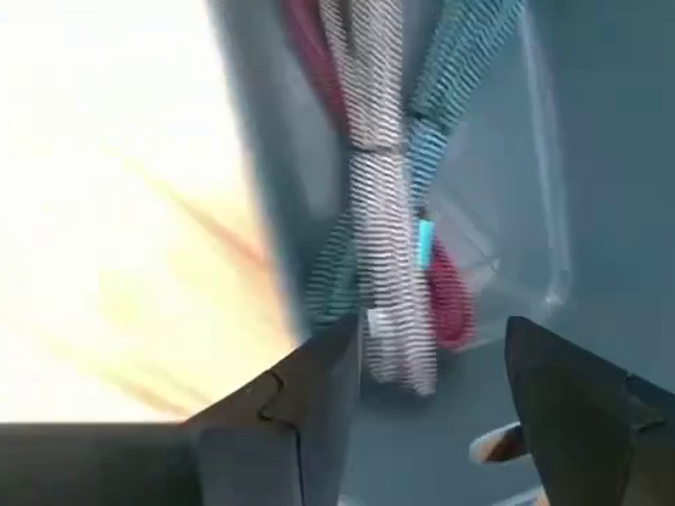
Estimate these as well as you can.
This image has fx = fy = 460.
Q1. Would the teal bin at x=592, y=208 remain out ahead of the end effector after it moves 4 centimeters forward? Yes or no?
A1. yes

Q2. If I wanted my jaws lined up with the teal bin at x=592, y=208, how far would I slide sideways?
A2. I'd say 8 centimeters right.

